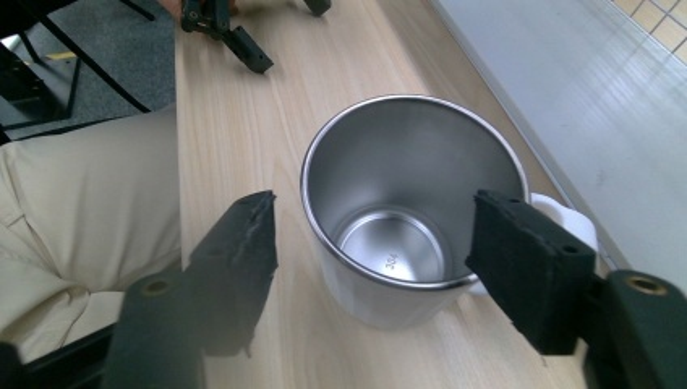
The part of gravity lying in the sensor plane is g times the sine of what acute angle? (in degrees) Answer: 30
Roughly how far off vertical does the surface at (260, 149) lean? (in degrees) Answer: 90
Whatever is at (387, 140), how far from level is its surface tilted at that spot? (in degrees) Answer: 76
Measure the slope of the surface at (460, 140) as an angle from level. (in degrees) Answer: 74
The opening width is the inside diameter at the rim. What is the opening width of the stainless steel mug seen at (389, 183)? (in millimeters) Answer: 80
